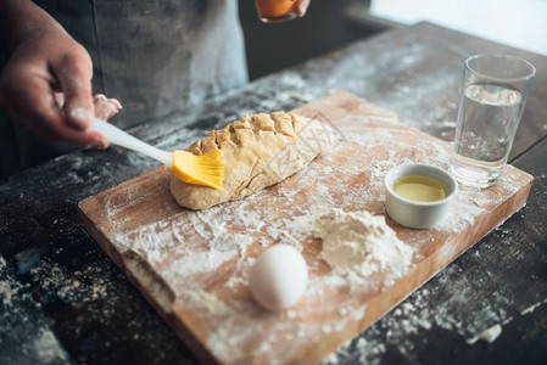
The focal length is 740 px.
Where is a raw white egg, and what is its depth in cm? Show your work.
Location: (279, 278)
Endpoints: (269, 309), (289, 246)
Size in pixels = √((289 - 269)² + (309 - 246)²) = 66 px
Real size ≈ 5.5 cm
Distance = focal length × real size / size in pixels = 740 × 5.5 / 66 = 61.7 cm
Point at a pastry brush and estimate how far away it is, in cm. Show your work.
Location: (171, 159)
Endpoints: (90, 125), (222, 177)
Size in pixels = √((222 - 90)² + (177 - 125)²) = 142 px
Real size ≈ 13.9 cm
Distance = focal length × real size / size in pixels = 740 × 13.9 / 142 = 72.4 cm
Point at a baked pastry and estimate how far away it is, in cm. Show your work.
Location: (255, 156)
Endpoints: (173, 195), (324, 124)
Size in pixels = √((324 - 173)² + (195 - 124)²) = 167 px
Real size ≈ 17.3 cm
Distance = focal length × real size / size in pixels = 740 × 17.3 / 167 = 76.7 cm
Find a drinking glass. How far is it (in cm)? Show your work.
Location: (489, 116)
Endpoints: (472, 185), (504, 55)
Size in pixels = √((504 - 472)² + (185 - 55)²) = 134 px
Real size ≈ 13.7 cm
Distance = focal length × real size / size in pixels = 740 × 13.7 / 134 = 75.7 cm
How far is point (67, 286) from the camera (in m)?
0.68
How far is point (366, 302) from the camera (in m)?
0.63
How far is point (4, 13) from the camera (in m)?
0.77
